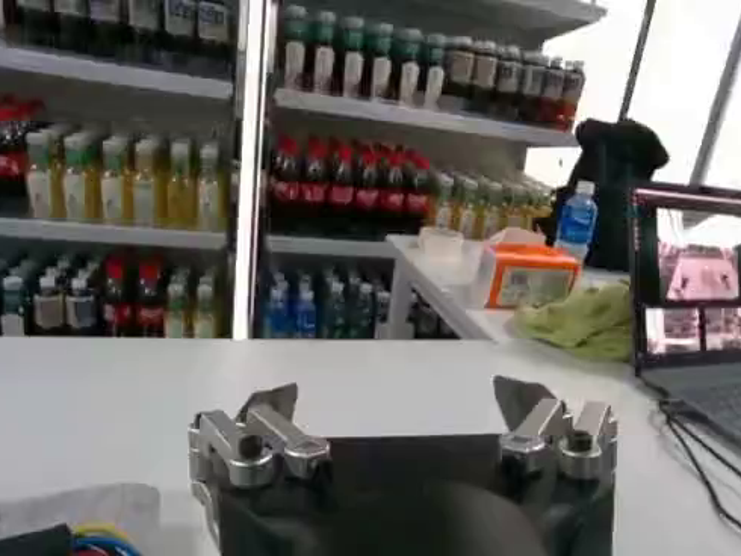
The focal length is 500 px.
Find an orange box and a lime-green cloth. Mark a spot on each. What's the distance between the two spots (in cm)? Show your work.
Orange box: at (527, 272), depth ≈ 79.9 cm
Lime-green cloth: at (584, 324), depth ≈ 68.1 cm
Offset across the image ≈ 8.6 cm
Depth offset = 79.9 − 68.1 = 11.8 cm
Distance = √(offset across the image² + depth offset²) = √(8.6² + 11.8²) = 14.6 cm
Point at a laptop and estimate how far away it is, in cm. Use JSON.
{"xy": [716, 237], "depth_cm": 67.8}
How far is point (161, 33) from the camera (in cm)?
113.7
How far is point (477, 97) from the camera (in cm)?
136.9
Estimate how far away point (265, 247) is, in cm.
124.0
